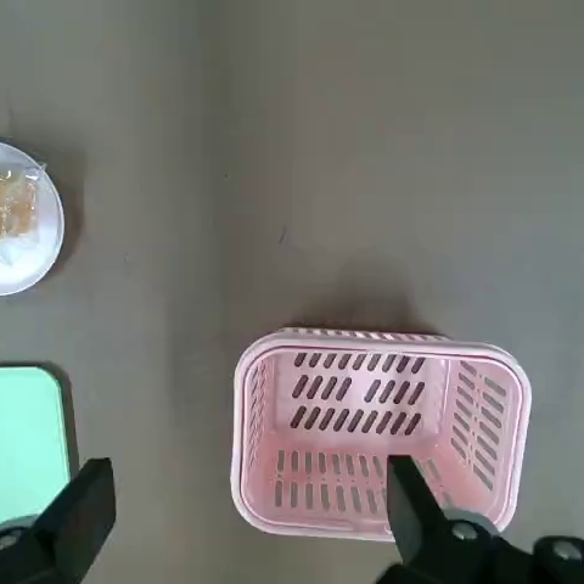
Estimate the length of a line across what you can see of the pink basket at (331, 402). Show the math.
Actual span ≈ 27.4 cm
Edges: (235, 428), (523, 445)
Span in pixels = sqrt((523 - 235)^2 + (445 - 428)^2) = 289 px
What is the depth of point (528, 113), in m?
0.53
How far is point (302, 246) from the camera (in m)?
0.57
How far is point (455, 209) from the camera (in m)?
0.55
